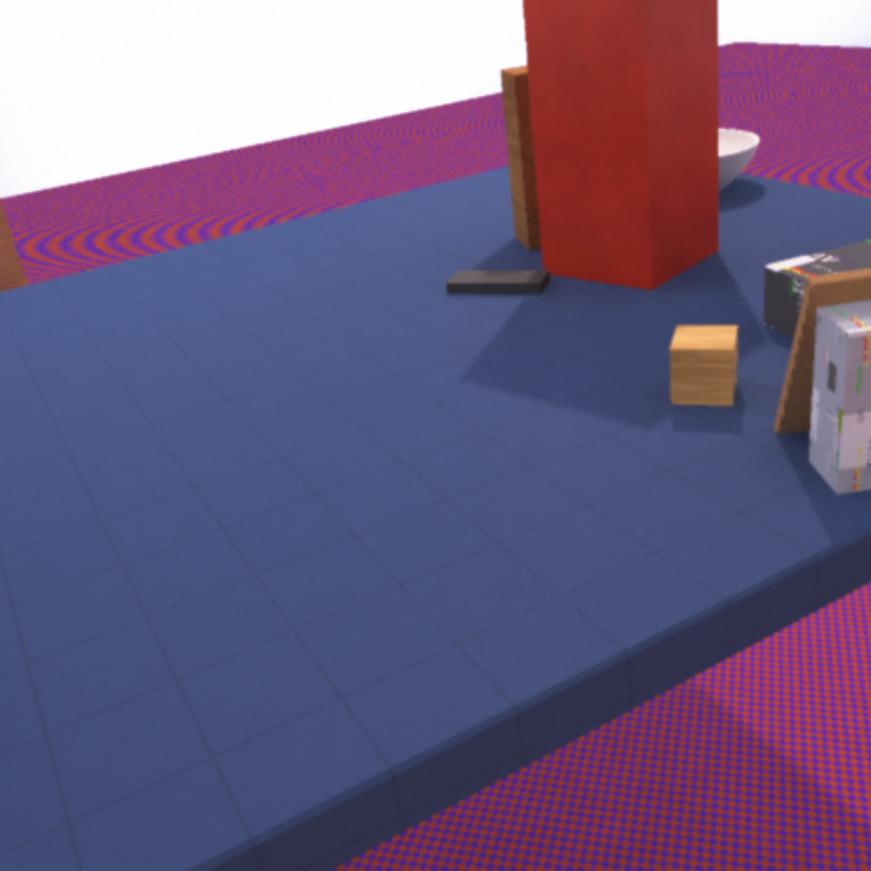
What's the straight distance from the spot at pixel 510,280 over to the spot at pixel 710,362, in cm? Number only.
23.7
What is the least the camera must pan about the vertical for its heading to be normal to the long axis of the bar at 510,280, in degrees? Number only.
21
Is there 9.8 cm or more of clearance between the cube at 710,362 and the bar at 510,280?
yes
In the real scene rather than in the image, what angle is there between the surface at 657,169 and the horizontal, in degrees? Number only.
90
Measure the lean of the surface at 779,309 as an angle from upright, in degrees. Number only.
0
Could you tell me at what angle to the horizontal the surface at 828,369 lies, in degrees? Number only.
90
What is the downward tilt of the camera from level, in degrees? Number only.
27
